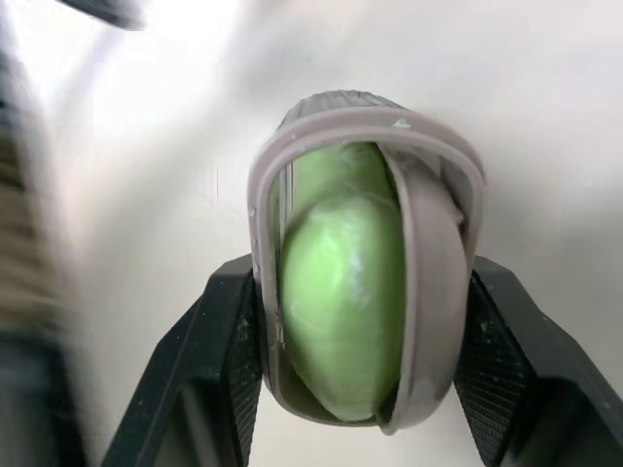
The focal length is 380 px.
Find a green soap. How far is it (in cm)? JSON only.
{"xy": [343, 258], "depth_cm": 5.9}
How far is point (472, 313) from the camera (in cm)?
6.8
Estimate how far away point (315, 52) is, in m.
0.195
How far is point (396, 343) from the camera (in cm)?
6.3
